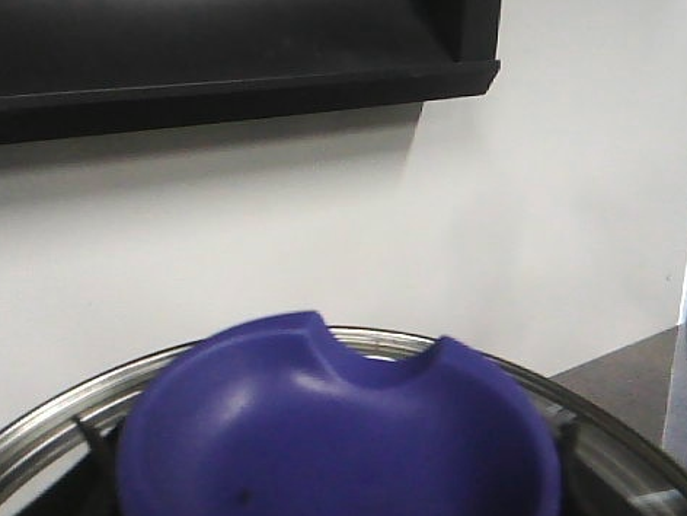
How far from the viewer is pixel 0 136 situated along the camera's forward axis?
0.326 m

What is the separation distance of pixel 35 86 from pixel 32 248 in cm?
10.9

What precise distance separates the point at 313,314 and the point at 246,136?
0.374 metres

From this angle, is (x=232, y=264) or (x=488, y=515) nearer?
(x=488, y=515)

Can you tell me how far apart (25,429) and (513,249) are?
0.531 meters

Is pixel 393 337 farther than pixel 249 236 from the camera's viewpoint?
No

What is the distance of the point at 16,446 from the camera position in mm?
157

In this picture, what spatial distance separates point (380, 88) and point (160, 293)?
0.619 ft

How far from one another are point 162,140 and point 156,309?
107 millimetres

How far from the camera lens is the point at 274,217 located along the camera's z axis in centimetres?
49.1

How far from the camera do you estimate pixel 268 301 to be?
1.661 ft

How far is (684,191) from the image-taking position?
2.527 feet

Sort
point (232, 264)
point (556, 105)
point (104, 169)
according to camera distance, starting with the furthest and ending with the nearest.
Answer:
point (556, 105), point (232, 264), point (104, 169)

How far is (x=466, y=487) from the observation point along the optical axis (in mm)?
90

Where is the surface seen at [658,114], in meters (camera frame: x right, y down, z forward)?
(0.306, -0.139, 0.706)

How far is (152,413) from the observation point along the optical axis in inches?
3.53

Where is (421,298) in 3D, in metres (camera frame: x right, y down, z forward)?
(0.064, 0.033, 0.592)

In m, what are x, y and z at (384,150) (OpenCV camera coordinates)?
(0.031, -0.079, 0.531)

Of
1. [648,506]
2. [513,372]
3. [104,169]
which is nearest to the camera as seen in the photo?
[648,506]

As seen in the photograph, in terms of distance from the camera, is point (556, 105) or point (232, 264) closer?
point (232, 264)

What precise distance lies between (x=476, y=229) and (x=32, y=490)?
1.609ft

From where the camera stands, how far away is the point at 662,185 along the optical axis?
744 mm

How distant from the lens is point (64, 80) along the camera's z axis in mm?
341
